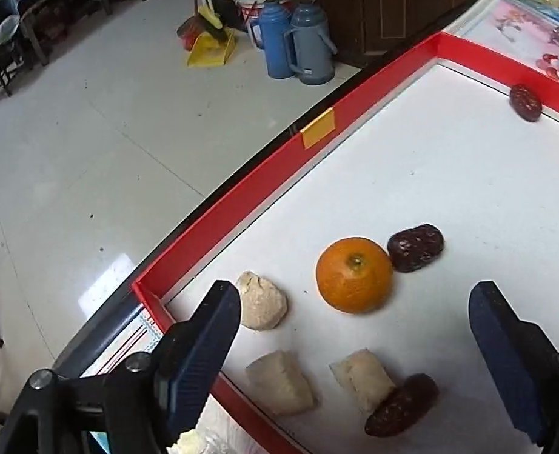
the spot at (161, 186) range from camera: 4.6 ft
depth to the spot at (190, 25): 6.5 ft
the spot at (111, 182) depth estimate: 4.9 ft
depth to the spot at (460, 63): 0.8 ft
